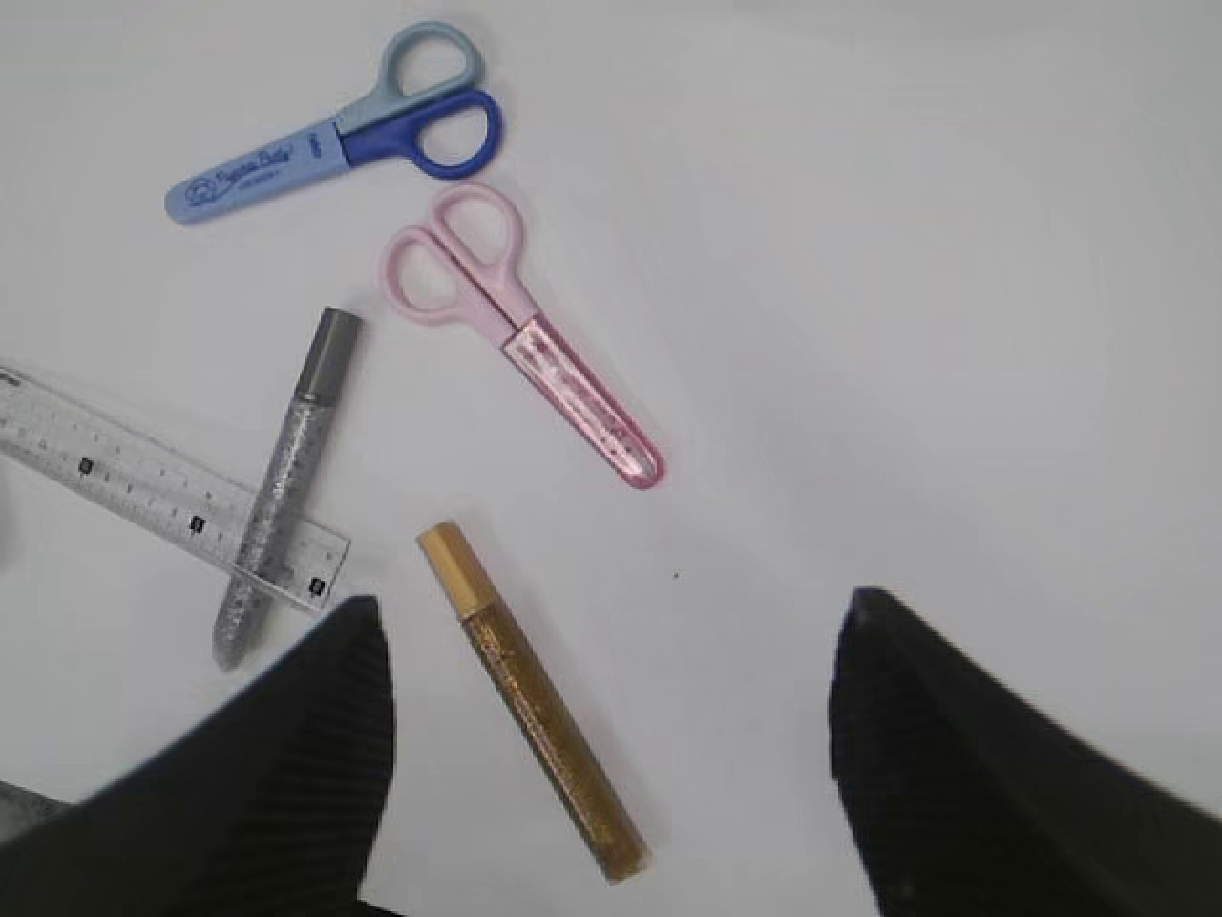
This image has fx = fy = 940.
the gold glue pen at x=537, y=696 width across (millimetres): 17
